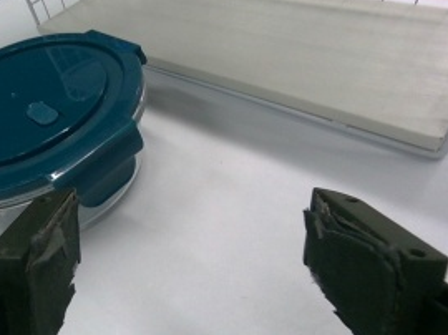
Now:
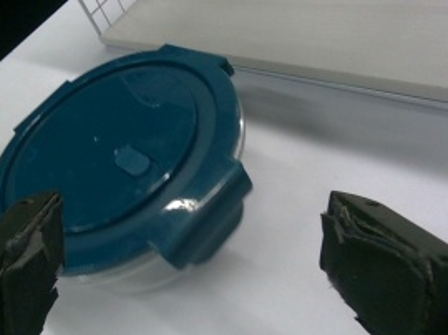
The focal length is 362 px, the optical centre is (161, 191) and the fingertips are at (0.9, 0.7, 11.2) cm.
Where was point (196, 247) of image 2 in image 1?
[87, 187]
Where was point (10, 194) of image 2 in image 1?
out of view
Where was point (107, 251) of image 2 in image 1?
[6, 181]
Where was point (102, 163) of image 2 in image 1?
[14, 113]
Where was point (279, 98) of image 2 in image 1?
[187, 98]
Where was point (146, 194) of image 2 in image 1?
[50, 139]
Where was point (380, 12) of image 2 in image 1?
[277, 42]
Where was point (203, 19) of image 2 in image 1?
[134, 26]
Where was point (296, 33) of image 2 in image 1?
[208, 48]
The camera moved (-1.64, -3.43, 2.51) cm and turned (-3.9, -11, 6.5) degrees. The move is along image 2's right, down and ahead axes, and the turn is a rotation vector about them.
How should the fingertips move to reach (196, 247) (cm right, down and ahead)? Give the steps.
Same point in image 1: (87, 187)
Lens distortion: small
Corrected for the turn = (87, 187) rotated by (3.9, 11, -6.5) degrees = (156, 167)
Parallax in y = 167 - 247 = -80 px
Pixels from centre = 167 - 191 = -24 px
Depth = (focal length * move down - pixels from centre * move ahead) / parallax = (362 * (-3.43) - (-24) * 2.51) / (-80) = (-1241.66 - (-60.24)) / (-80) = -1181.42 / (-80) = 14.8 cm
Right of the camera = (x - centre x) * depth / focal length = (196 - 161) * 14.8 / 362 = 1.4 cm
Down from the camera = (y - centre y) * depth / focal length = (247 - 191) * 14.8 / 362 = 2.3 cm
From the fingertips = (right, down, depth) - fingertips = (1.4, 2.3, 14.8) - (0.9, 0.7, 11.2) = (0.5, 1.6, 3.6) cm
Is that point where the fingertips would close? no
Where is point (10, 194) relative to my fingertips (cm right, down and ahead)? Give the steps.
Same point in image 1: out of view, so can't triangulate
Estimated depth: about 19.3 cm
Right of the camera = (x - centre x) * depth / focal length = (10 - 161) * 19.3 / 362 = -8.1 cm
Down from the camera = (y - centre y) * depth / focal length = (194 - 191) * 19.3 / 362 = 0.2 cm
From the fingertips = (right, down, depth) - fingertips = (-8.1, 0.2, 19.3) - (0.9, 0.7, 11.2) = (-9.0, -0.5, 8.1) cm
Is that point where the fingertips would close? no
